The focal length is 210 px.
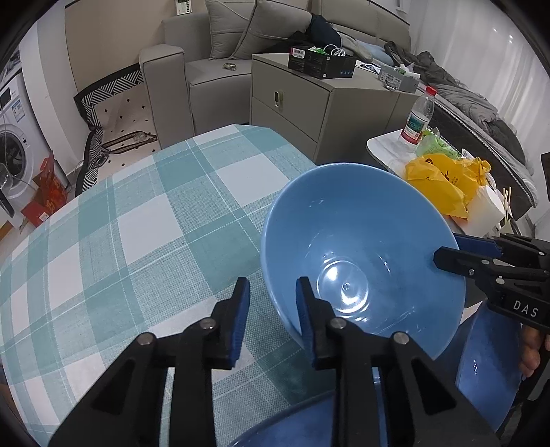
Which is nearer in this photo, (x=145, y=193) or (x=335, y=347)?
(x=335, y=347)

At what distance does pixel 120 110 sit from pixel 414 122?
1.779 m

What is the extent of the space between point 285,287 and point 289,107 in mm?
619

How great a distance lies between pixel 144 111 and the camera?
1.196 m

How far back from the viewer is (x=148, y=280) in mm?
186

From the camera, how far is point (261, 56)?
22.05 inches

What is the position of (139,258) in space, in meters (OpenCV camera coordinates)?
(-0.147, 0.033, 0.197)

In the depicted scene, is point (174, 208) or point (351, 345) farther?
point (174, 208)

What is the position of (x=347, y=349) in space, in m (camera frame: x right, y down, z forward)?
(0.026, 0.043, 0.063)

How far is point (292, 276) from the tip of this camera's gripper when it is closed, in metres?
0.033

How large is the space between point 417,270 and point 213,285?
0.196 meters

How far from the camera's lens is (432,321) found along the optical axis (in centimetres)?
12.3

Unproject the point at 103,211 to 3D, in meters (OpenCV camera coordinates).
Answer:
(-0.237, -0.023, 0.224)

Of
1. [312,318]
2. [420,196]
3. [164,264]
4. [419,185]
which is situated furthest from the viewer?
[419,185]

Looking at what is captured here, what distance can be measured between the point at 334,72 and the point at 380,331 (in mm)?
594

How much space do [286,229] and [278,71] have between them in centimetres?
62.4

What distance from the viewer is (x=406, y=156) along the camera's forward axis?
1.685 feet

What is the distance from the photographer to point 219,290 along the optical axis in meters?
0.190

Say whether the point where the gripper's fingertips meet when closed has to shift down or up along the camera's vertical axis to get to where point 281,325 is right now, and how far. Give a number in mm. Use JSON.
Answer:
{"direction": "down", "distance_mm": 52}

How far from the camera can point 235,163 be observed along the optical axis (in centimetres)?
28.6

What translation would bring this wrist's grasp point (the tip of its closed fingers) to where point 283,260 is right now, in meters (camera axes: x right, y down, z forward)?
(0.007, -0.012, 0.019)

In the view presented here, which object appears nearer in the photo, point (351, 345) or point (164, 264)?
point (351, 345)

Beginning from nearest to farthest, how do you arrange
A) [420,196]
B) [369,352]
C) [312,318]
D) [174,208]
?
[369,352]
[312,318]
[420,196]
[174,208]

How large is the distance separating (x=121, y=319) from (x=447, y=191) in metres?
0.547

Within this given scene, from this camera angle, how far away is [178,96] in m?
0.727

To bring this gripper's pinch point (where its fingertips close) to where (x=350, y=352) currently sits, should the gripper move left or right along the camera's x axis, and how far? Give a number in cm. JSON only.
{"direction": "right", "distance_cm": 2.7}

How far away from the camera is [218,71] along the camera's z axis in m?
0.807
